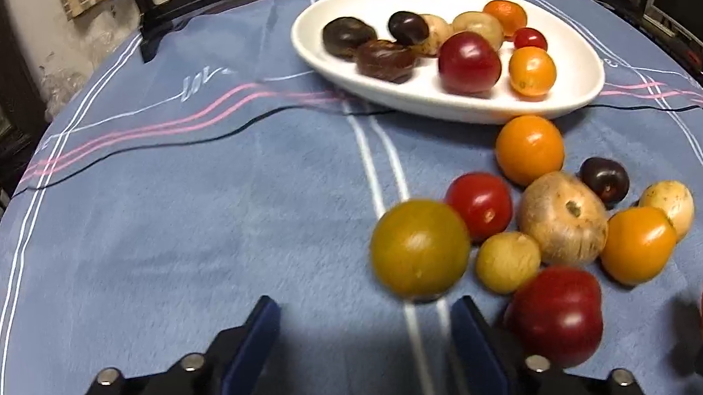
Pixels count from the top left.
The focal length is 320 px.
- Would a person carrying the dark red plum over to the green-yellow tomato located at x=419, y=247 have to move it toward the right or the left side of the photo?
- left
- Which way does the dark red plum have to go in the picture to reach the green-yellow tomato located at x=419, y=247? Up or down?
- up
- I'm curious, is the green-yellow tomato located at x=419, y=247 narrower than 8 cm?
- yes
